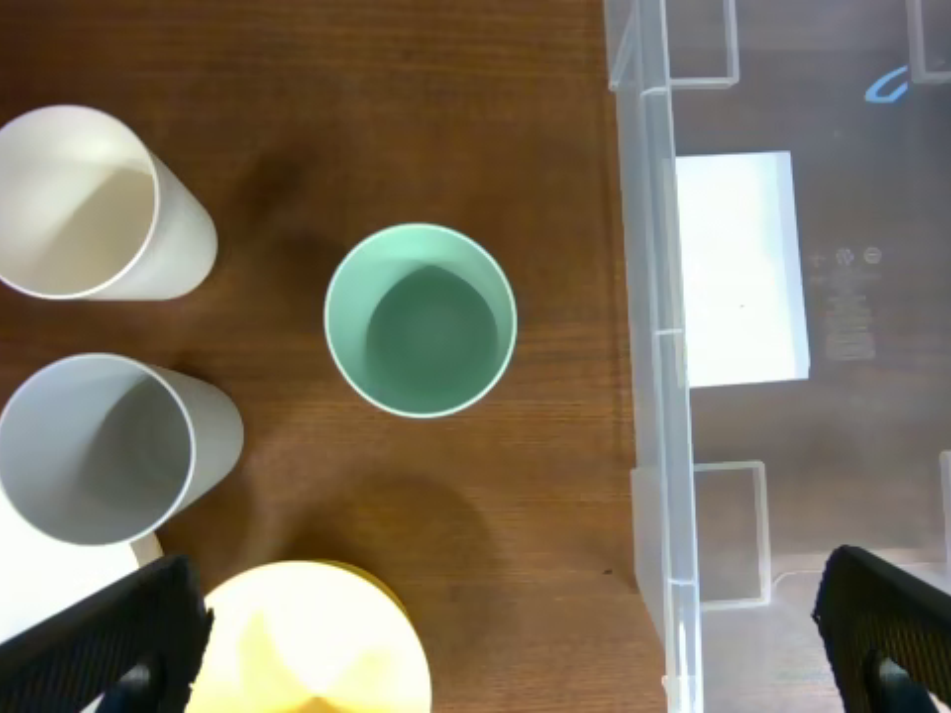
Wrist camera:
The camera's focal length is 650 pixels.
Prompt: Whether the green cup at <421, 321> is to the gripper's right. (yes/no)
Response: No.

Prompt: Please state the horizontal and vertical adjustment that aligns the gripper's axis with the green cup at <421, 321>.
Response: It's 5.1 cm left and 5.8 cm down.

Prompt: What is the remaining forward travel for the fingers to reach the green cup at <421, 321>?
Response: 23.9 cm forward.

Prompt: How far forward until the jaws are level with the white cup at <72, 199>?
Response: 23.0 cm from the fingertips.

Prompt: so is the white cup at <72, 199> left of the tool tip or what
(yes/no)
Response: Yes.

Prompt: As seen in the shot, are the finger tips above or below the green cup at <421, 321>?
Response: The finger tips appear below the green cup at <421, 321> in the shot.

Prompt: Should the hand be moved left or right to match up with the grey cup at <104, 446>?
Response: Pretty sure it's left.

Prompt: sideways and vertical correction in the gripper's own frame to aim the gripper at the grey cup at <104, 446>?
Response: It's 19.8 cm left and 10.0 cm down.

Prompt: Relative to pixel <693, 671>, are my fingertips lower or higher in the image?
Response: In the image, the fingertips appear higher than pixel <693, 671>.

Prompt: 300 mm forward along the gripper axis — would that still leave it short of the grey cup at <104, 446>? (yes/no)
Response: No.

